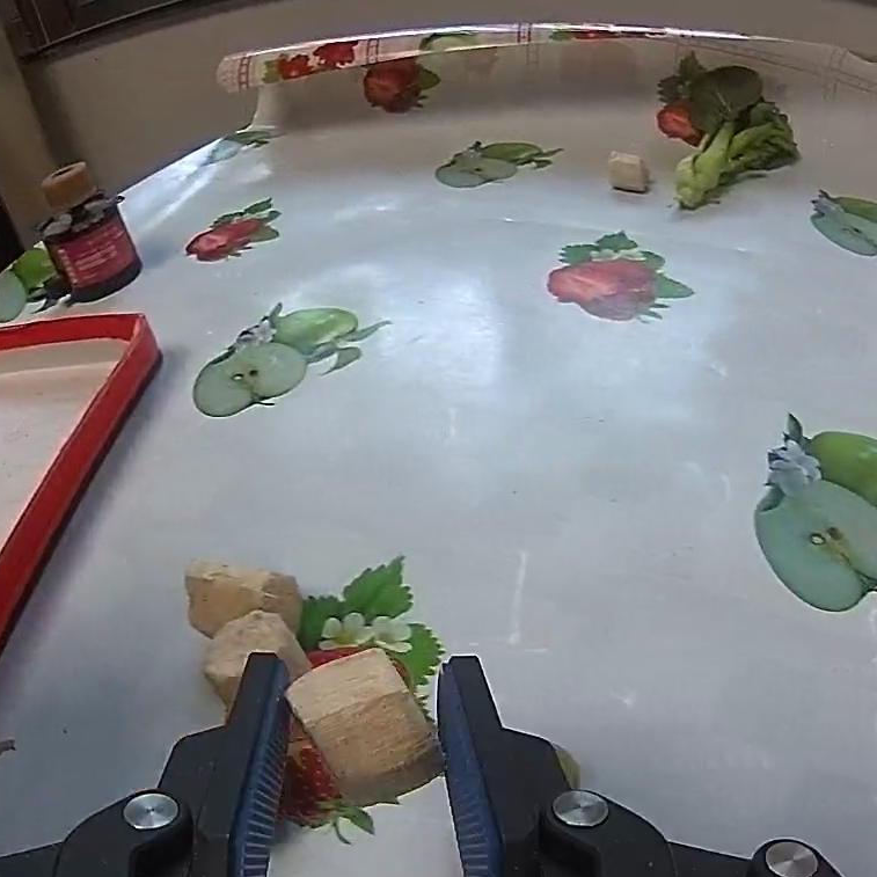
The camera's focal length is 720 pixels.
Q1. Suppose the pale cut block near (x=355, y=706) doesn't move. Would the pale wooden block near (x=253, y=633) have to travel farther from the camera or closer to the camera to reach it?
A1. Closer

Q2. Would the pale cut block near (x=355, y=706) be too wide for fingers opened to 4 centimetres?
A2. No

Q3. Which way must the pale wooden block near (x=253, y=633) move to be centred horizontally in the photo, right or left?
A3. Right

